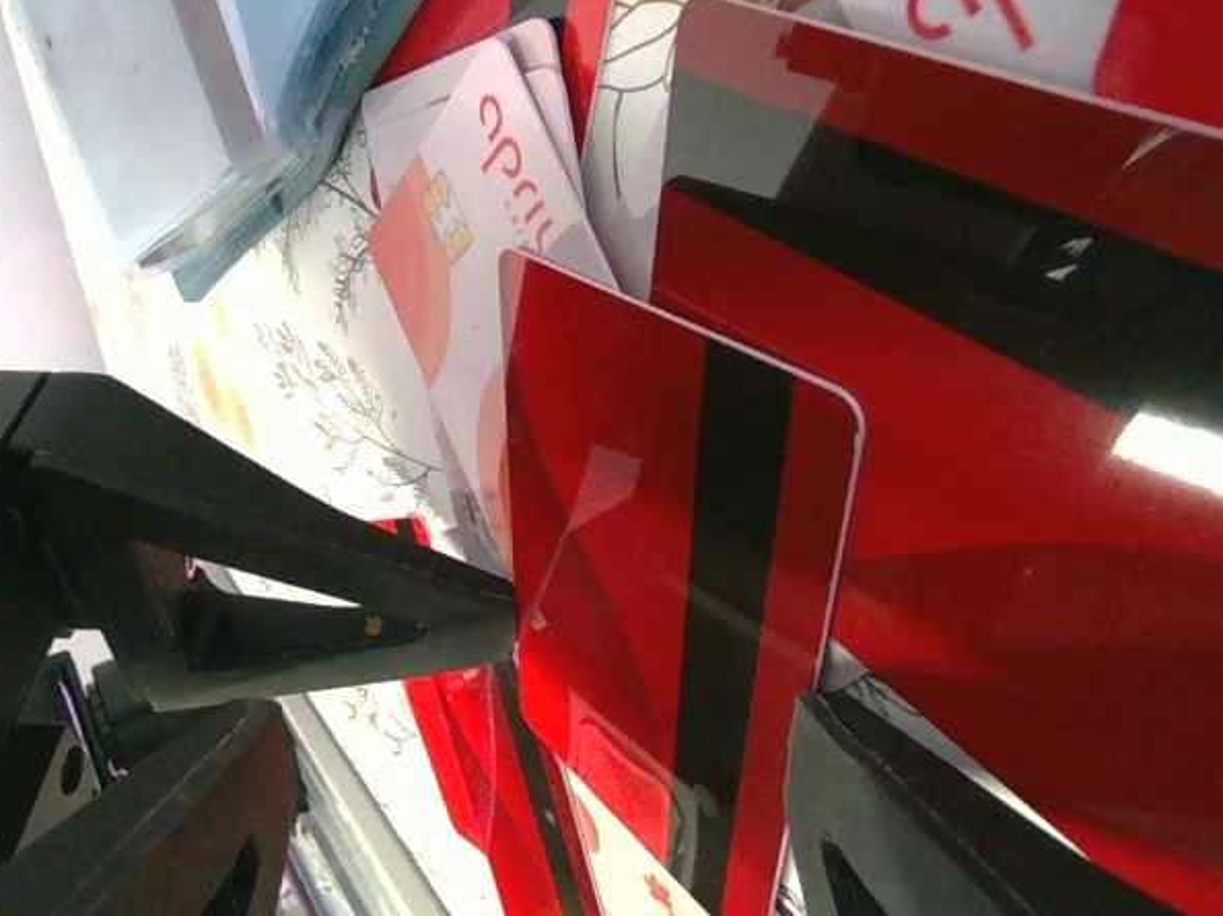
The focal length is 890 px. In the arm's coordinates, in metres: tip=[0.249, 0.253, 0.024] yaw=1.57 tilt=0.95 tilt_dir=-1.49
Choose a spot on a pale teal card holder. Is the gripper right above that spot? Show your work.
Pale teal card holder: pixel (256, 73)
Spot straight below the gripper: (694, 663)
Offset right in the image ≈ -0.082 m
Offset up in the image ≈ 0.060 m
Image right, in the arm's axes = (cos(yaw), sin(yaw)) = (cos(1.57), sin(1.57)) = (0.001, 1.000)
Image up, in the arm's axes = (-sin(yaw), cos(yaw)) = (-1.000, 0.001)
Move = offset right × image right + offset up × image up = -0.082 × (0.001, 1.000) + 0.060 × (-1.000, 0.001) = (-0.060, -0.082) m
Goal = tip + move = (0.249, 0.253) + (-0.060, -0.082) = (0.189, 0.171) m
Length of the move = √((-0.060)² + (-0.082)²) = 0.102 m
Lined up (within 0.02 m)? 0.102 ≥ 0.02, so no
